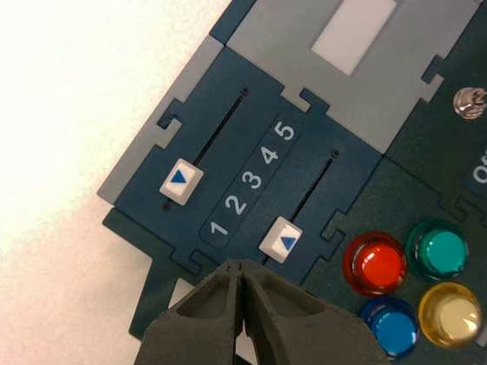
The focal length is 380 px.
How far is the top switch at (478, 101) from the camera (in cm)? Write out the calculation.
Actual size ≈ 1.7 cm
Edge pixels: (478, 87), (478, 117)
Size in pixels = 117 - 87 = 30 px
Distance from the camera = focal length × actual size / size in pixels = 380 × 1.7 / 30 = 21.5 cm
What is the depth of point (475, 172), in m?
0.21
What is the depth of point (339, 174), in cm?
20.6
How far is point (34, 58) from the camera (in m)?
0.19
